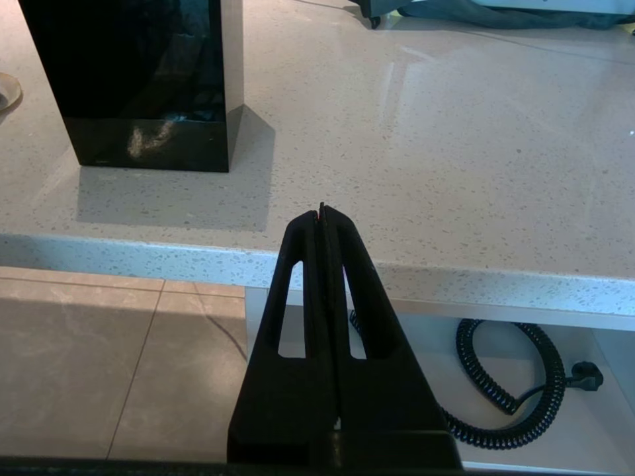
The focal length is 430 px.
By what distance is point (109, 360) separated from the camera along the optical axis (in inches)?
46.82

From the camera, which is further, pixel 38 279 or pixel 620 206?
pixel 38 279

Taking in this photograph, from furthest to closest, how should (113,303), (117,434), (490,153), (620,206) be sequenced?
(113,303)
(117,434)
(490,153)
(620,206)

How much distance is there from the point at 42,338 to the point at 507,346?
124.9cm

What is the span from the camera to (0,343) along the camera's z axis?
118.9cm

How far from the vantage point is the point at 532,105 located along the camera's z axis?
485 mm

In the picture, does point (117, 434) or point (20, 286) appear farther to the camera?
point (20, 286)

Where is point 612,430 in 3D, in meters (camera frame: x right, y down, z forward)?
(0.418, 0.275, 0.633)

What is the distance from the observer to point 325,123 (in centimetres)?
42.2

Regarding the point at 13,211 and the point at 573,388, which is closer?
the point at 13,211

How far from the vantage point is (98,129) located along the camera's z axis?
0.320 metres

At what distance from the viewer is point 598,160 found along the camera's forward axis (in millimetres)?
415

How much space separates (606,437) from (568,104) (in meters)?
0.468

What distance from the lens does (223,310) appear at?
1.339 metres

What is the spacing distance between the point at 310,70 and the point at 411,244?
28.6cm

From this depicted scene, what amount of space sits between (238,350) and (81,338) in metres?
0.478

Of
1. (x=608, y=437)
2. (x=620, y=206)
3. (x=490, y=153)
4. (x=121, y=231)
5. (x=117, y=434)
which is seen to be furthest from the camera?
(x=117, y=434)

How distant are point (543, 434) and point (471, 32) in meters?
0.581

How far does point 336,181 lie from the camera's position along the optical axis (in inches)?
14.14

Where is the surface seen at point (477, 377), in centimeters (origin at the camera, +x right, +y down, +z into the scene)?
(23.8, 20.9, 65.4)

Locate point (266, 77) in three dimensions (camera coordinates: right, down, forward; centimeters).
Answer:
(-5.9, -18.2, 48.1)

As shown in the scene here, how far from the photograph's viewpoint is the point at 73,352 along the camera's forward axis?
1193mm

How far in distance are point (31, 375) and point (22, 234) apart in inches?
43.85
